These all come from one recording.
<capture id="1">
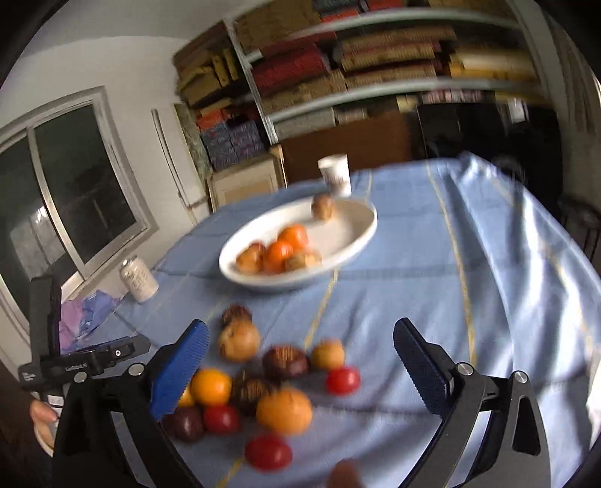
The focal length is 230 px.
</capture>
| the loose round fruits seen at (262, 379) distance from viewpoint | 174 mm. |
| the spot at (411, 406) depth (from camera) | 130 mm. |
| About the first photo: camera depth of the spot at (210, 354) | 239 mm. |
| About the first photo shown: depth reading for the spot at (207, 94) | 1310 mm. |
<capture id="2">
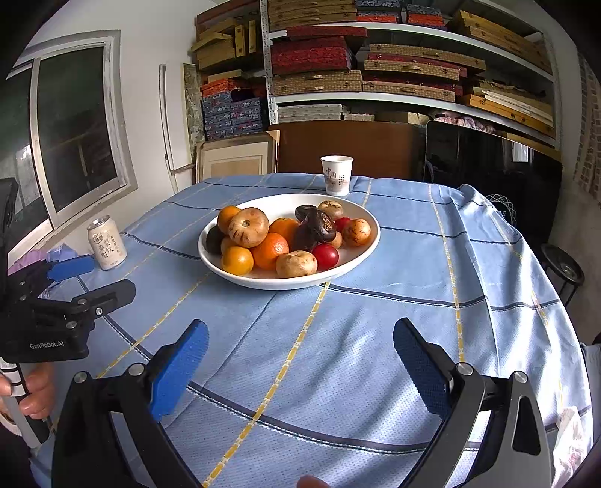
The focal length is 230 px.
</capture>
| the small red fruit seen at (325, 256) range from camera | 267 mm. |
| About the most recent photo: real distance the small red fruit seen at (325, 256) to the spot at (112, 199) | 1409 mm. |
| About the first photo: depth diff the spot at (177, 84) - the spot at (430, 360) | 1211 mm. |
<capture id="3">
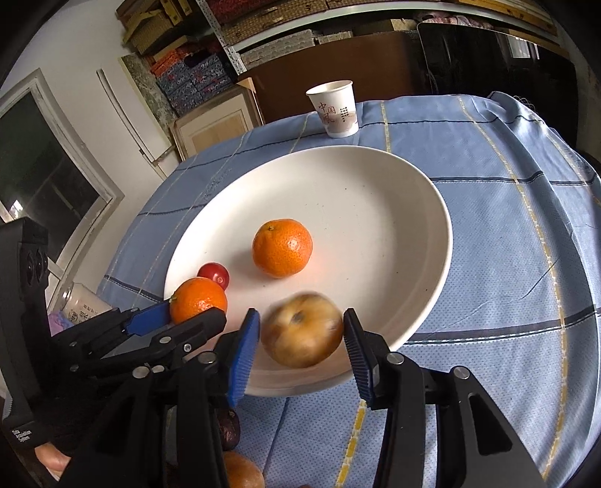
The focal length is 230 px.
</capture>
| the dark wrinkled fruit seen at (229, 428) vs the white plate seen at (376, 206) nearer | The dark wrinkled fruit. |
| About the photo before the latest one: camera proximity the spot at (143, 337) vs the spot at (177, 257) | The spot at (143, 337). |
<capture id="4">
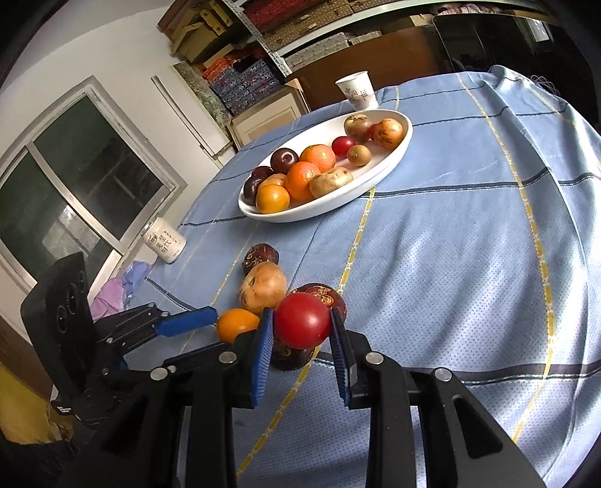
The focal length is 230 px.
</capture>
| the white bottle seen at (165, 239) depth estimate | 395 mm. |
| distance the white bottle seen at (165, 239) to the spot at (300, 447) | 418 mm. |
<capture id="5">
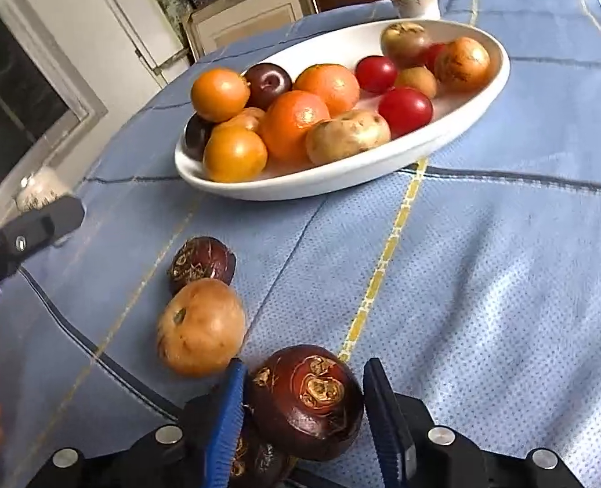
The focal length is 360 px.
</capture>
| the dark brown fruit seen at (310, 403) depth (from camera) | 105 mm. |
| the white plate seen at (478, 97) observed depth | 153 mm. |
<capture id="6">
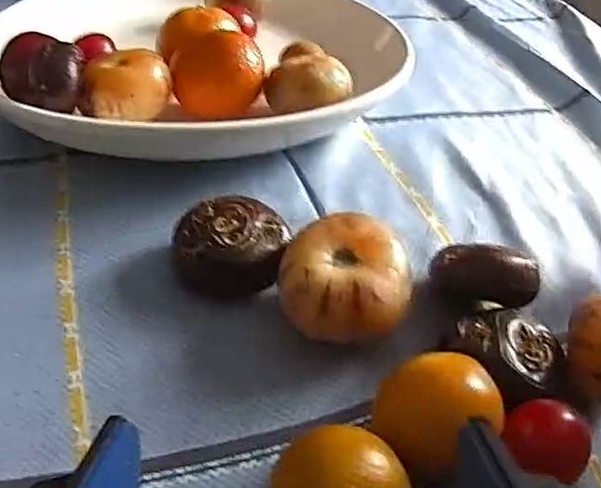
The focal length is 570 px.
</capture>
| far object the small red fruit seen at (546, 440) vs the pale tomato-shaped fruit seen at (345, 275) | The pale tomato-shaped fruit. |
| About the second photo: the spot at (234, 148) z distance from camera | 1360 mm. |
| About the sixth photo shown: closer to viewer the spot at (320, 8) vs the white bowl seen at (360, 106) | The white bowl seen at (360, 106). |
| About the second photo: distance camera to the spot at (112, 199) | 1002 mm. |
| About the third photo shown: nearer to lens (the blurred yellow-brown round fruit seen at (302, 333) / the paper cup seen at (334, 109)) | The blurred yellow-brown round fruit. |
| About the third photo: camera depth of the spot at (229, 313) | 190 mm. |
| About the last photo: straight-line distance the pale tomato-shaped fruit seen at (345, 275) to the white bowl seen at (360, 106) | 100 mm. |
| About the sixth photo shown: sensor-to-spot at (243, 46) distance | 260 mm. |
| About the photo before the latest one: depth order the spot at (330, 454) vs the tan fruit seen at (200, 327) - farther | The tan fruit seen at (200, 327). |
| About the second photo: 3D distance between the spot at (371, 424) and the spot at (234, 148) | 1562 mm. |
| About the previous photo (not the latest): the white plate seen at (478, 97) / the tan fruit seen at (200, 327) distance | 170 mm. |
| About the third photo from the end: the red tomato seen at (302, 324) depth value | 108 mm. |
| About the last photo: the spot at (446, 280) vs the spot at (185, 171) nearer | The spot at (446, 280). |
